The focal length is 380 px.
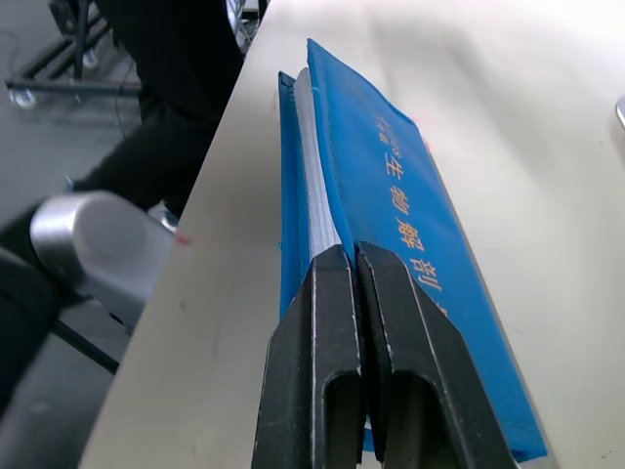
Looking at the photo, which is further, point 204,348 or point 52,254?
point 52,254

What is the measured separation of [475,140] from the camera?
0.766ft

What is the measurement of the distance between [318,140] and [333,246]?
0.171 ft

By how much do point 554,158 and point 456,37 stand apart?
0.181m

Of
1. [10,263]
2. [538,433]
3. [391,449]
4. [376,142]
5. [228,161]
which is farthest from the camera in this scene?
[10,263]

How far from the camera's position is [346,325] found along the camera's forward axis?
0.063 metres

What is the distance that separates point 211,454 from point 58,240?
256 mm

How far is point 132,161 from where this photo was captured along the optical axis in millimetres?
819

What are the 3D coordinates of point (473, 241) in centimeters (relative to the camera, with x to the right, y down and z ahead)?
(7.3, 0.5, 17.4)

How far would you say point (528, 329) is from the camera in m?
0.145

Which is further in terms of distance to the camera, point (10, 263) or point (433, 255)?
point (10, 263)

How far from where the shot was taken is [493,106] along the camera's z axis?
263 millimetres

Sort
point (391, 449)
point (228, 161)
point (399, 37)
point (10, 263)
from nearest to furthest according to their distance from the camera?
point (391, 449), point (228, 161), point (10, 263), point (399, 37)

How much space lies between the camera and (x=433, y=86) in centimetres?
28.2

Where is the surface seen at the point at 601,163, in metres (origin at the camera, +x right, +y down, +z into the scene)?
(0.169, -0.039, 0.221)

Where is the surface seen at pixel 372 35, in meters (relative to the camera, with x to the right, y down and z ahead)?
(0.054, -0.175, 0.343)

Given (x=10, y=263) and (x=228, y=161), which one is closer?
(x=228, y=161)

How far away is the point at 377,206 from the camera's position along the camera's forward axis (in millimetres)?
128

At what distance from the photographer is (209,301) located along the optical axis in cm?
15.6

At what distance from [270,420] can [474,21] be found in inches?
16.86

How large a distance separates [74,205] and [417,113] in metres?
0.283

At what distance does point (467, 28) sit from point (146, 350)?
382 mm

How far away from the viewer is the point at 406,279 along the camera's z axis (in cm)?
7.2
